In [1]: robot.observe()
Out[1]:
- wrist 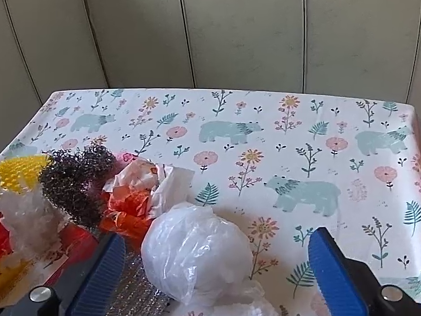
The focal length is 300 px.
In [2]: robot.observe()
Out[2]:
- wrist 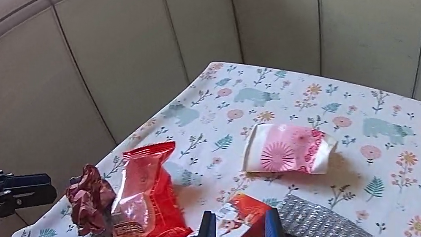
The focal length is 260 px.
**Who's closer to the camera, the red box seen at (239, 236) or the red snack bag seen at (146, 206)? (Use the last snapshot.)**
The red box

